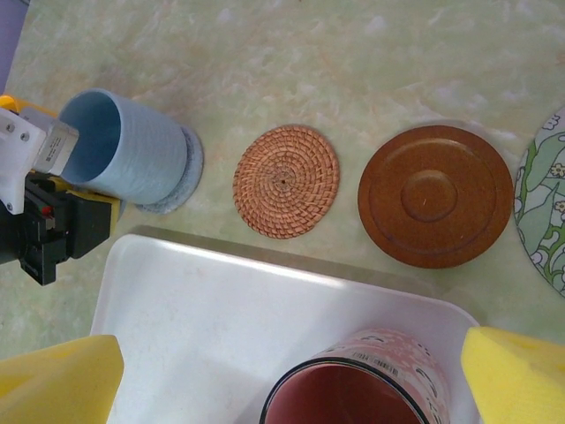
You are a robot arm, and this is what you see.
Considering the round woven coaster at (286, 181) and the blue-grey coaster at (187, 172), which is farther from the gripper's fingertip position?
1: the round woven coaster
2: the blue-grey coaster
2: the blue-grey coaster
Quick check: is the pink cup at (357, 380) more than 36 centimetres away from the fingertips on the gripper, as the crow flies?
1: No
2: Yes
1: No
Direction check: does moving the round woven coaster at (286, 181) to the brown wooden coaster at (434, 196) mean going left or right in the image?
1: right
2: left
1: right
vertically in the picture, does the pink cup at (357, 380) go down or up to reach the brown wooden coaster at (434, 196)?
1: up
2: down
1: up
